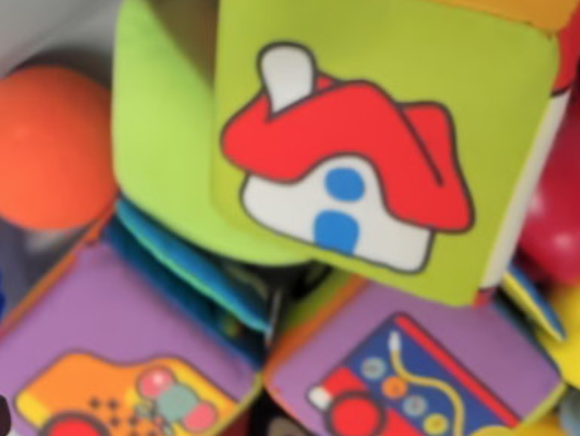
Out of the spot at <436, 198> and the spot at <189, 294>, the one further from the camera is the spot at <189, 294>.
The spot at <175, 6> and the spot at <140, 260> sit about 8 cm from each other.
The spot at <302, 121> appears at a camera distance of 18 cm.
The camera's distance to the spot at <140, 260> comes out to 26 cm.
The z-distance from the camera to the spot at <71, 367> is 26 cm.
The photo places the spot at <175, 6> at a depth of 24 cm.
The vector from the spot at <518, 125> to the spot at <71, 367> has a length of 17 cm.
